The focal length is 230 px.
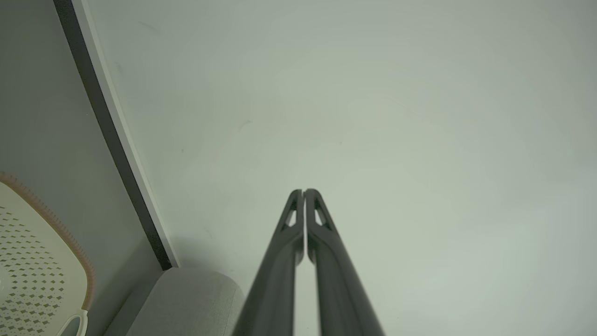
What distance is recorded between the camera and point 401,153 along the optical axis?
60.7 centimetres

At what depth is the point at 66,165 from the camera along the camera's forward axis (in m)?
0.48

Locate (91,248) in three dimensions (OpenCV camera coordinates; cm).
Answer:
(-51.2, 17.9, 54.3)

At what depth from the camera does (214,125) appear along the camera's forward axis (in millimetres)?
571

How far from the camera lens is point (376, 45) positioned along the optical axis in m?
0.48

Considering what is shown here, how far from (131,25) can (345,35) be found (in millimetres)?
451

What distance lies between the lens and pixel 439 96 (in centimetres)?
53.4

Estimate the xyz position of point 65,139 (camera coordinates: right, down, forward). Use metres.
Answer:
(-0.510, -0.082, 0.476)

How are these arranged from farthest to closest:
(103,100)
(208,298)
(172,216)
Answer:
(172,216) > (208,298) > (103,100)

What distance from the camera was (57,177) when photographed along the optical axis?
1.512ft

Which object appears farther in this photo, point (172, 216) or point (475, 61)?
point (172, 216)

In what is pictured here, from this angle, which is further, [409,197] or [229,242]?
[229,242]

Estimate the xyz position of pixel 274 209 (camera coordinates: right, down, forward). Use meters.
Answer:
(-0.074, 0.100, 0.703)

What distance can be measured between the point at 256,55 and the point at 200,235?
58.4 centimetres

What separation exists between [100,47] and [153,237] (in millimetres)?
563

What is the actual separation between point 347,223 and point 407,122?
347 millimetres

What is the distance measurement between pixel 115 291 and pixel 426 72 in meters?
0.98

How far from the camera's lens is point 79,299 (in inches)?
14.58

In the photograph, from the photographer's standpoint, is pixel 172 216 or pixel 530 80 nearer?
pixel 530 80

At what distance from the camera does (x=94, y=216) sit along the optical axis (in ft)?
1.82

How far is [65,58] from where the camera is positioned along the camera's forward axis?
467 millimetres

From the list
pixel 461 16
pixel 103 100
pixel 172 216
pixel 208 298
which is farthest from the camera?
pixel 172 216

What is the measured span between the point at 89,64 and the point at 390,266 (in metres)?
1.05
